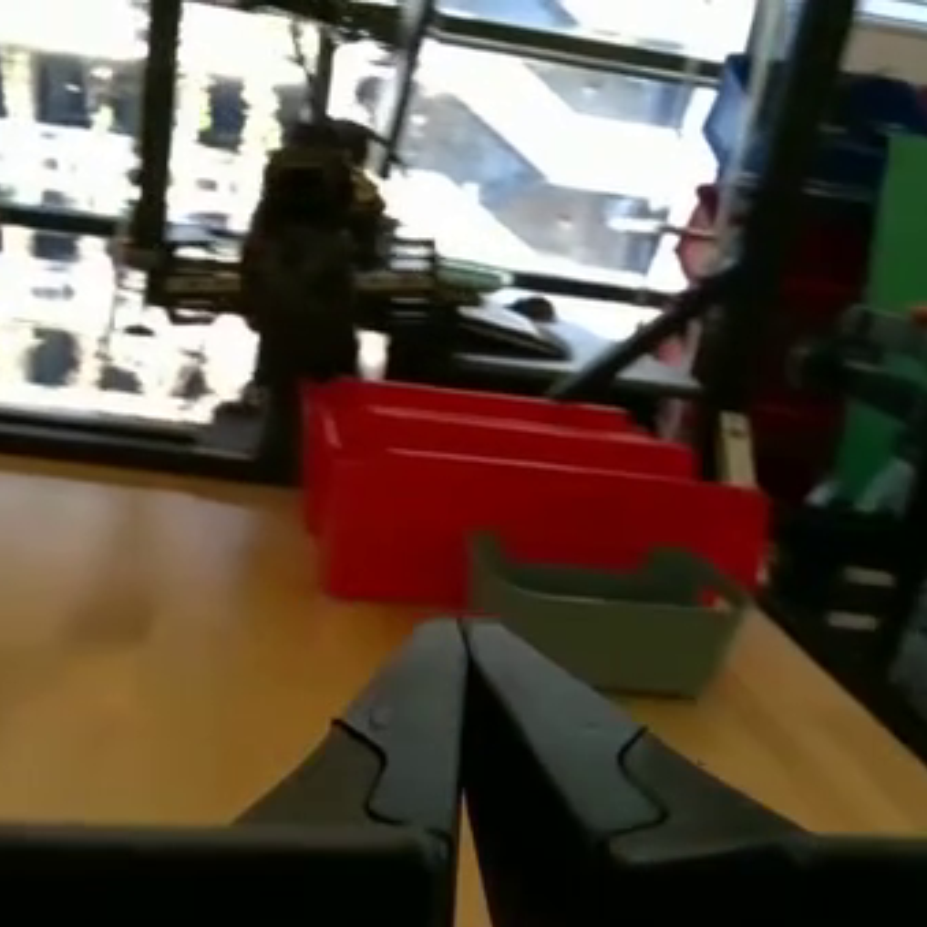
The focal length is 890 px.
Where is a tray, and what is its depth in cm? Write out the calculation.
Location: (608, 608)
Opposite edges: (473, 610), (738, 626)
Size in pixels = √((738 − 473)² + (626 − 610)²) = 265 px
Actual size ≈ 14.2 cm
Depth = focal length × actual size ÷ size in pixels = 890 × 14.2 ÷ 265 = 47.7 cm
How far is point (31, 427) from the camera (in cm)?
74.3
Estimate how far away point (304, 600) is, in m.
0.539
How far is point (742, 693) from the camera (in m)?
0.508
